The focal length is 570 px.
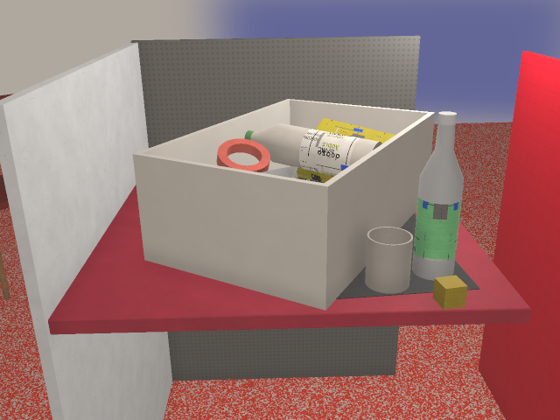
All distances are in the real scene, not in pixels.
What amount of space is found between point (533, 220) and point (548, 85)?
0.38 metres

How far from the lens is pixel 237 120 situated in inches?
52.19

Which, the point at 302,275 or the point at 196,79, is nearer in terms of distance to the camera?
the point at 302,275

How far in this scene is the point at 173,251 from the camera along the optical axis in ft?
3.58

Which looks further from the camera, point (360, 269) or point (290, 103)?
point (290, 103)

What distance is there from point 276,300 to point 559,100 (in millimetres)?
986

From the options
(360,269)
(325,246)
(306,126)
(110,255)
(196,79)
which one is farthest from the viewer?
(196,79)

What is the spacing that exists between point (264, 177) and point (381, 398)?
51.78 inches

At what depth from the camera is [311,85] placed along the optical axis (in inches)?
66.68

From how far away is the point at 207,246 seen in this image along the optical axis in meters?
1.04

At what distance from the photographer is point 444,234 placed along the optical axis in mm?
1011

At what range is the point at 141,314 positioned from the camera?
953mm

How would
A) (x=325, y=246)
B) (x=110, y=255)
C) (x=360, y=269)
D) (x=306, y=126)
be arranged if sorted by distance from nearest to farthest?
(x=325, y=246) → (x=360, y=269) → (x=110, y=255) → (x=306, y=126)

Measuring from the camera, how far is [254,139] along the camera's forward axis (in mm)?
1283

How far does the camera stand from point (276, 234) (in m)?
0.96

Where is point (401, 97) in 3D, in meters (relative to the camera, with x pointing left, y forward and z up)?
(-0.364, 1.713, 0.338)

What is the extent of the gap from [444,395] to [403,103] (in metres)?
1.02

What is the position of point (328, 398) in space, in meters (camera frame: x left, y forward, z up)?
(-0.168, 1.977, -0.654)

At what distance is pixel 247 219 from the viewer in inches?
38.43

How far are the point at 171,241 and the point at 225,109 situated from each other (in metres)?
0.73

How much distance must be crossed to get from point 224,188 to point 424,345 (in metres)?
1.55

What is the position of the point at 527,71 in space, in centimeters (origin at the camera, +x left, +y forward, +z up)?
(-72.0, 166.2, 40.4)

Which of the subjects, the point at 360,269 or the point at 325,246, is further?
the point at 360,269
